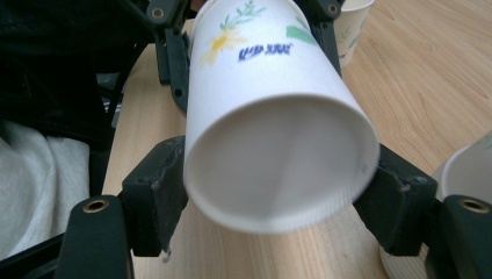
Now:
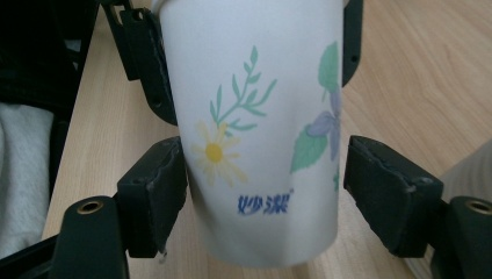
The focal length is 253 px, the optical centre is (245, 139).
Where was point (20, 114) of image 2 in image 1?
[65, 146]
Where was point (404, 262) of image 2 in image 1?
[385, 272]
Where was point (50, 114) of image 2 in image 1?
[87, 146]
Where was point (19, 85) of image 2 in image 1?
[66, 121]
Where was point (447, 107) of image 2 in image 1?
[421, 145]
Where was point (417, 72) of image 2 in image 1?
[397, 116]
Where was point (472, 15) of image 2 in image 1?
[441, 69]
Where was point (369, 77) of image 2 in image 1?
hidden
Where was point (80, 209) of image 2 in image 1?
on the gripper
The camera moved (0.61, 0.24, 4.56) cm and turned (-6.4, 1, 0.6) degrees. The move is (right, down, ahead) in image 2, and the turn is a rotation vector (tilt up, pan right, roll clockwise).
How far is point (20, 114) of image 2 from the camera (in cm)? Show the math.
Same point in image 1: (65, 146)
Lens distortion: small
With the camera's turn undone = (65, 146) rotated by (6.4, -1, -0.6) degrees = (58, 120)
Shift in x = 58 - 20 = 38 px
Pixels from centre = 58 - 245 = -187 px
Depth = (focal length * move right - pixels from centre * move ahead) / shift = (253 * 0.61 - (-187) * 4.56) / 38 = (154.33 - (-852.72)) / 38 = 1007.05 / 38 = 26.5 cm
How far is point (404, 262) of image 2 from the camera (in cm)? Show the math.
Same point in image 1: (385, 272)
Lens distortion: small
With the camera's turn undone = (385, 272) rotated by (6.4, -1, -0.6) degrees = (374, 235)
Shift in x = 374 - 404 = -30 px
Pixels from centre = 374 - 245 = 129 px
Depth = (focal length * move right - pixels from centre * move ahead) / shift = (253 * 0.61 - 129 * 4.56) / (-30) = (154.33 - 588.24) / (-30) = -433.91 / (-30) = 14.5 cm
